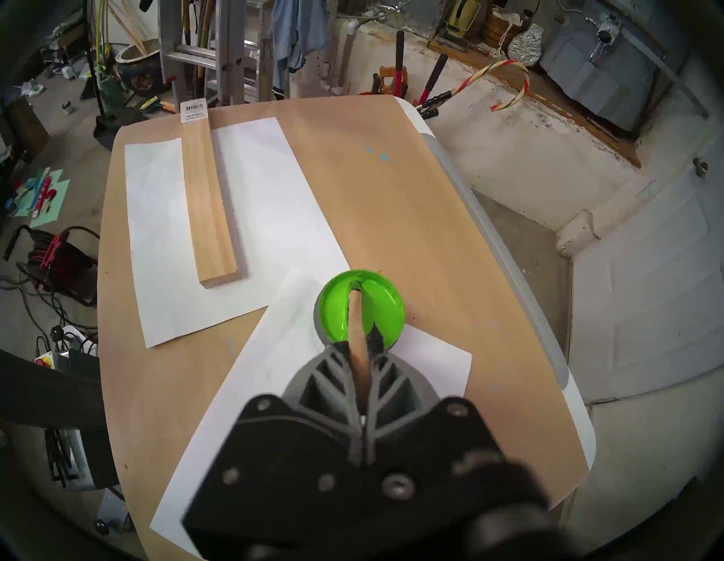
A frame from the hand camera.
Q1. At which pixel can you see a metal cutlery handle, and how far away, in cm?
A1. can't see any metal cutlery handle

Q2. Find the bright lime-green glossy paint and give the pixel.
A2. (376, 310)

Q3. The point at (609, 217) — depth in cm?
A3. roughly 115.7 cm

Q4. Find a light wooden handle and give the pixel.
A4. (356, 324)

